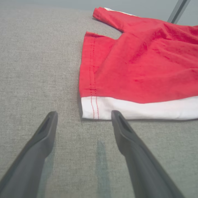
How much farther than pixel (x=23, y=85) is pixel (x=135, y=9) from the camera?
Around 0.505 m.
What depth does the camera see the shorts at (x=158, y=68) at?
Around 0.211 m.
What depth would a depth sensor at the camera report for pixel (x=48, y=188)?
Around 0.105 m.
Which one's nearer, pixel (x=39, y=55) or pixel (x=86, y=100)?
Pixel (x=86, y=100).
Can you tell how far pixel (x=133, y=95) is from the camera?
Around 0.168 m.
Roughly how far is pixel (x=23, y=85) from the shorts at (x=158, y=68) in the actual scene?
Around 0.188 m.
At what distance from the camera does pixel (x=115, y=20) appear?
Around 0.289 m.
